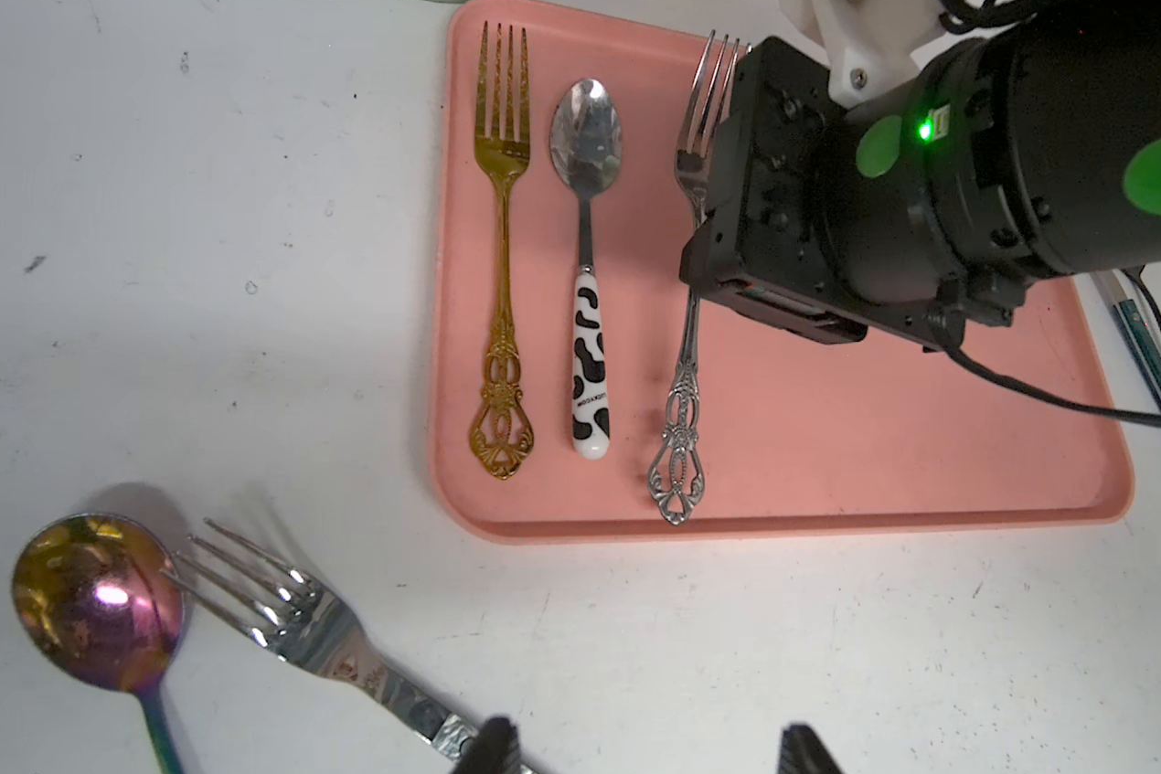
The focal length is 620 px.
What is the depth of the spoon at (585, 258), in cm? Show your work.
True size ≈ 18.1 cm
Edges: (585, 79), (585, 457)
Size in pixels = 457 - 79 = 378 px
Distance from the camera = focal length · true size / size in pixels = 620 · 18.1 / 378 = 29.7 cm
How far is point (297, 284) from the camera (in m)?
0.256
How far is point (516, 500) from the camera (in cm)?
25.2
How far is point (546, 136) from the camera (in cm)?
31.5
